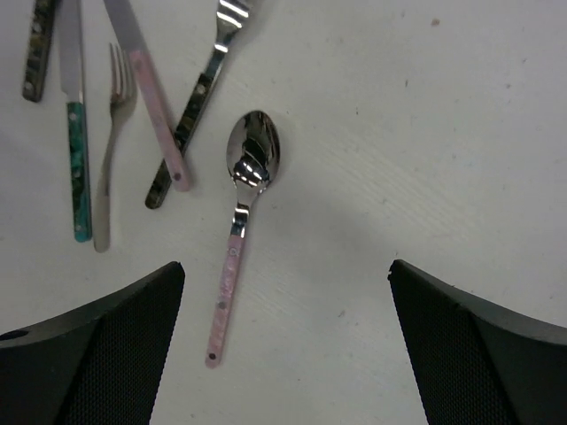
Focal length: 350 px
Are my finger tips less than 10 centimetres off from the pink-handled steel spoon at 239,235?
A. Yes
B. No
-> B
